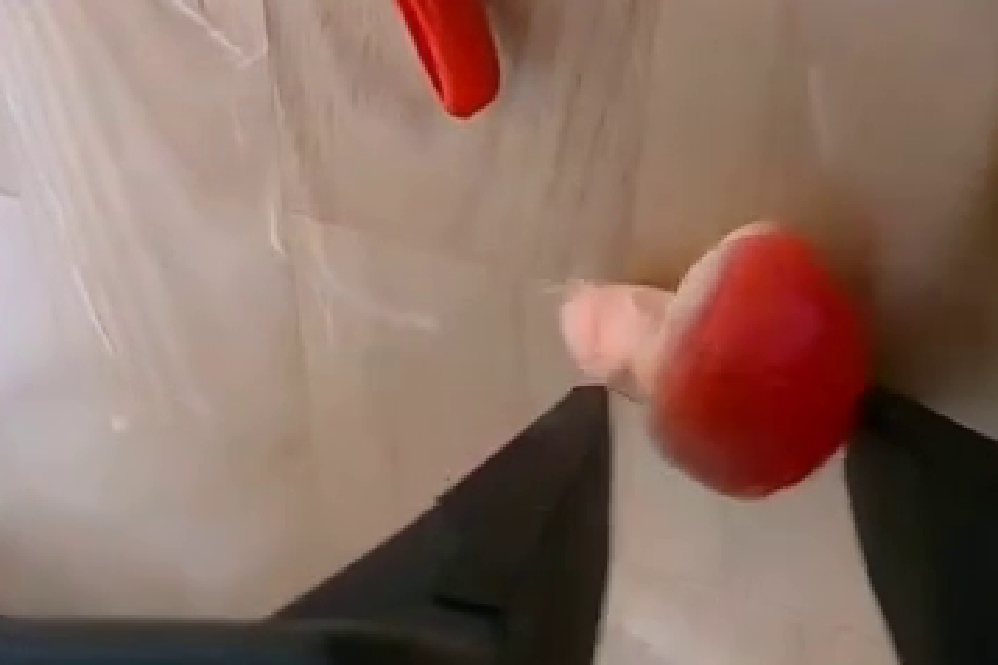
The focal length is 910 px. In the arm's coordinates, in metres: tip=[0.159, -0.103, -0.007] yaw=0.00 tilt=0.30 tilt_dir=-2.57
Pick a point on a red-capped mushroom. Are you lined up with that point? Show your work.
Red-capped mushroom: pixel (736, 350)
Going straight down, the gripper lands at: (724, 418)
Gap right in the picture ≈ 0.003 m
Gap up in the picture ≈ 0.022 m
Picture right, in the arm's axes = (cos(yaw), sin(yaw)) = (cos(0.00), sin(0.00)) = (1.000, 0.000)
Picture up, in the arm's axes = (-sin(yaw), cos(yaw)) = (0.000, 1.000)
Move = gap right × picture right + gap up × picture up = 0.003 × (1.000, 0.000) + 0.022 × (0.000, 1.000) = (0.003, 0.022) m
Goal = tip + move = (0.159, -0.103) + (0.003, 0.022) = (0.162, -0.081) m
Distance to move = √(0.003² + 0.022²) = 0.022 m
Lined up (within 0.02 m)? 0.022 ≥ 0.02, so no
